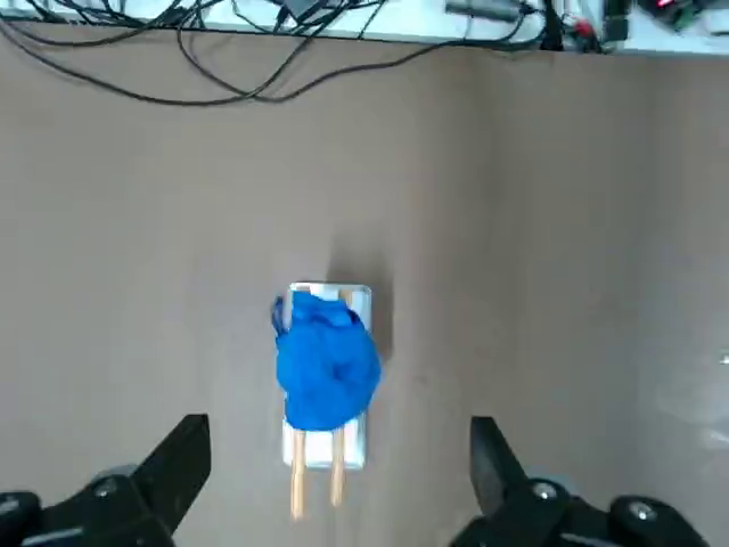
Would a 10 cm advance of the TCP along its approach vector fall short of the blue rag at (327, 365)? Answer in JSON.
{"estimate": true}
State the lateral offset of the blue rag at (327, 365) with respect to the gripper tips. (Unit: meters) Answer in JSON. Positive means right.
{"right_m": -0.034}
